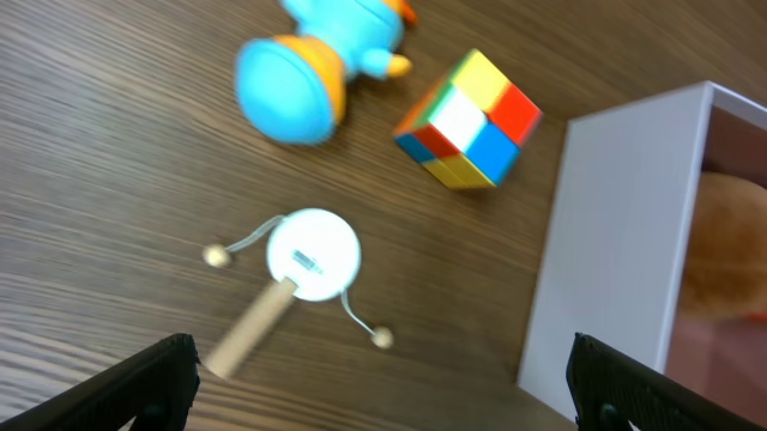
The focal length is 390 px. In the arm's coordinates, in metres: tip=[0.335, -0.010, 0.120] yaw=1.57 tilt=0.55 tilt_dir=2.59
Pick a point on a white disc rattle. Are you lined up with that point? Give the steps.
White disc rattle: at (313, 249)
Spot straight below the gripper: (312, 279)
Error right in the picture: about 0.001 m
Error up in the picture: about 0.016 m
Picture right, in the arm's axes = (cos(yaw), sin(yaw)) = (cos(1.57), sin(1.57)) = (0.001, 1.000)
Picture up, in the arm's axes = (-sin(yaw), cos(yaw)) = (-1.000, 0.001)
Move = error right * picture right + error up * picture up = 0.001 * (0.001, 1.000) + 0.016 * (-1.000, 0.001) = (-0.016, 0.001) m
Target = tip + move = (0.335, -0.010) + (-0.016, 0.001) = (0.319, -0.009) m
Distance to move = sqrt((-0.016)^2 + 0.001^2) = 0.016 m
Lined up (within 0.02 m)? 0.016 < 0.02, so yes
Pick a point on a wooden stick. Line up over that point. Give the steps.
Wooden stick: at (261, 315)
Spot straight below the gripper: (312, 279)
Error right in the picture: about -0.026 m
Error up in the picture: about -0.017 m
Picture right, in the arm's axes = (cos(yaw), sin(yaw)) = (cos(1.57), sin(1.57)) = (0.001, 1.000)
Picture up, in the arm's axes = (-sin(yaw), cos(yaw)) = (-1.000, 0.001)
Move = error right * picture right + error up * picture up = -0.026 * (0.001, 1.000) + (-0.017) * (-1.000, 0.001) = (0.017, -0.026) m
Target = tip + move = (0.335, -0.010) + (0.017, -0.026) = (0.352, -0.036) m
Distance to move = sqrt(0.017^2 + (-0.026)^2) = 0.031 m
Lined up already (within 0.02 m)? 0.031 >= 0.02, so no
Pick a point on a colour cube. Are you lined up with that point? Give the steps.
Colour cube: at (464, 129)
Spot straight below the gripper: (312, 279)
Error right in the picture: about 0.070 m
Error up in the picture: about 0.078 m
Picture right, in the arm's axes = (cos(yaw), sin(yaw)) = (cos(1.57), sin(1.57)) = (0.001, 1.000)
Picture up, in the arm's axes = (-sin(yaw), cos(yaw)) = (-1.000, 0.001)
Move = error right * picture right + error up * picture up = 0.070 * (0.001, 1.000) + 0.078 * (-1.000, 0.001) = (-0.078, 0.070) m
Target = tip + move = (0.335, -0.010) + (-0.078, 0.070) = (0.257, 0.060) m
Distance to move = sqrt((-0.078)^2 + 0.070^2) = 0.105 m
Lined up (within 0.02 m)? 0.105 >= 0.02, so no
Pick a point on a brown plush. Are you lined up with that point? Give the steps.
Brown plush: at (723, 293)
Spot straight below the gripper: (312, 279)
Error right in the picture: about 0.223 m
Error up in the picture: about -0.008 m
Picture right, in the arm's axes = (cos(yaw), sin(yaw)) = (cos(1.57), sin(1.57)) = (0.001, 1.000)
Picture up, in the arm's axes = (-sin(yaw), cos(yaw)) = (-1.000, 0.001)
Move = error right * picture right + error up * picture up = 0.223 * (0.001, 1.000) + (-0.008) * (-1.000, 0.001) = (0.008, 0.223) m
Target = tip + move = (0.335, -0.010) + (0.008, 0.223) = (0.343, 0.213) m
Distance to move = sqrt(0.008^2 + 0.223^2) = 0.223 m
Lined up (within 0.02 m)? 0.223 >= 0.02, so no
